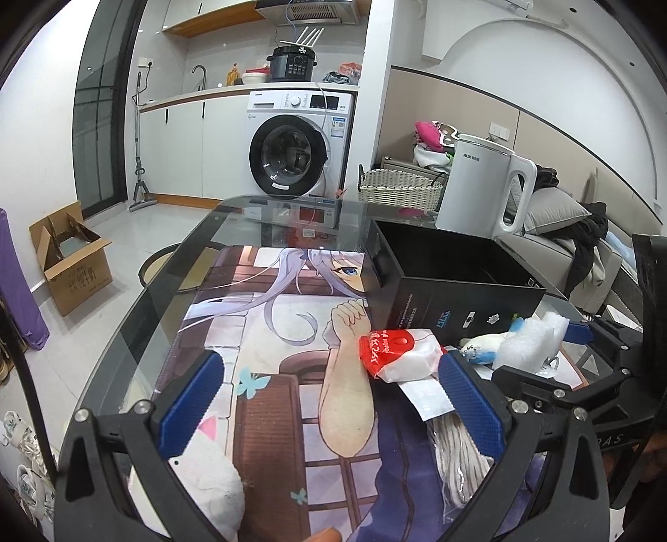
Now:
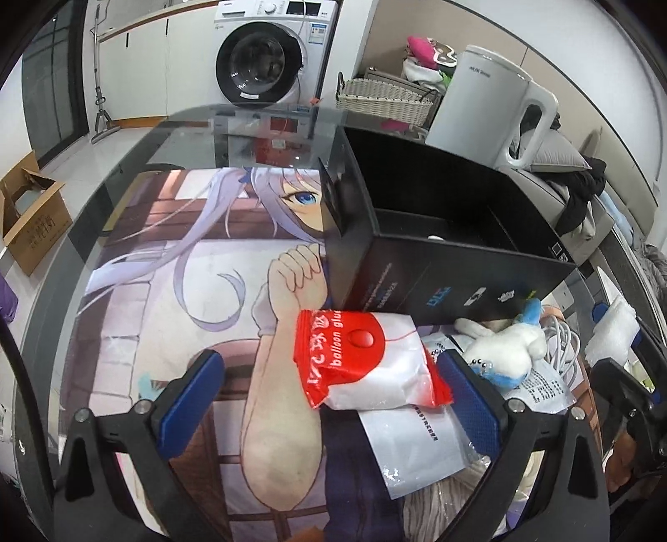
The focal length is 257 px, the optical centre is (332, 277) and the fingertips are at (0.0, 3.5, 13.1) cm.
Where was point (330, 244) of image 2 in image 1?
[370, 299]
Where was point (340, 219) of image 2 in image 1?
[379, 278]
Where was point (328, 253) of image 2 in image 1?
[369, 305]
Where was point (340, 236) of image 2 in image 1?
[379, 288]
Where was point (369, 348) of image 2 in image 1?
[405, 344]
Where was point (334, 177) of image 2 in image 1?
[373, 254]
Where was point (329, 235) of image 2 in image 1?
[368, 294]
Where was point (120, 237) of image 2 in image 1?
[212, 286]
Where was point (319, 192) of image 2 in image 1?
[359, 267]
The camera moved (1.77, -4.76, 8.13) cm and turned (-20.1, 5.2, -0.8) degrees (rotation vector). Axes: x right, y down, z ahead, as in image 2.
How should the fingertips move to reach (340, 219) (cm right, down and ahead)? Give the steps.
In image 1: (379, 278)
Lens distortion: small
Without the rotation = (379, 278) rotated by (20.1, -5.2, 0.8) degrees = (358, 185)
Parallax in y = 185 - 219 = -34 px
Pixels from centre = 185 - 277 = -92 px
Depth = (focal length * move down - pixels from centre * move ahead) / parallax = (257 * (-4.76) - (-92) * 8.13) / (-34) = (-1223.32 - (-747.96)) / (-34) = -475.36 / (-34) = 14.0 cm
Right of the camera = (x - centre x) * depth / focal length = (340 - 332) * 14.0 / 257 = 0.4 cm
Down from the camera = (y - centre y) * depth / focal length = (219 - 277) * 14.0 / 257 = -3.2 cm
From the fingertips = (right, down, depth) - fingertips = (0.4, -3.2, 14.0) - (0.0, 3.5, 13.1) = (0.4, -6.7, 0.9) cm
Is that point where the fingertips would close? no
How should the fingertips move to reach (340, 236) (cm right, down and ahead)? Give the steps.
In image 1: (379, 288)
Lens distortion: small
Without the rotation = (379, 288) rotated by (20.1, -5.2, 0.8) degrees = (357, 196)
Parallax in y = 196 - 236 = -40 px
Pixels from centre = 196 - 277 = -81 px
Depth = (focal length * move down - pixels from centre * move ahead) / parallax = (257 * (-4.76) - (-81) * 8.13) / (-40) = (-1223.32 - (-658.53)) / (-40) = -564.79 / (-40) = 14.1 cm
Right of the camera = (x - centre x) * depth / focal length = (340 - 332) * 14.1 / 257 = 0.4 cm
Down from the camera = (y - centre y) * depth / focal length = (236 - 277) * 14.1 / 257 = -2.2 cm
From the fingertips = (right, down, depth) - fingertips = (0.4, -2.2, 14.1) - (0.0, 3.5, 13.1) = (0.4, -5.7, 1.0) cm
Is that point where the fingertips would close? no
